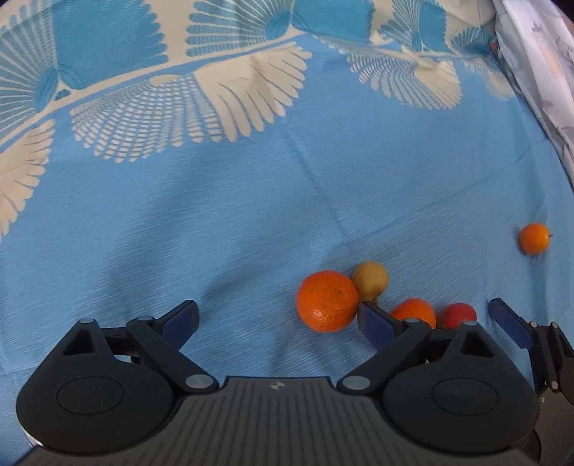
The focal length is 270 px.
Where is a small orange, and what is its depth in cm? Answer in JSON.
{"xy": [327, 296], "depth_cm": 13.9}
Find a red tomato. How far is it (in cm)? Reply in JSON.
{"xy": [457, 313], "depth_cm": 14.1}
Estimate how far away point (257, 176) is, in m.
0.185
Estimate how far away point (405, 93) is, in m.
0.256
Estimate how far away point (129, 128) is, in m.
0.190
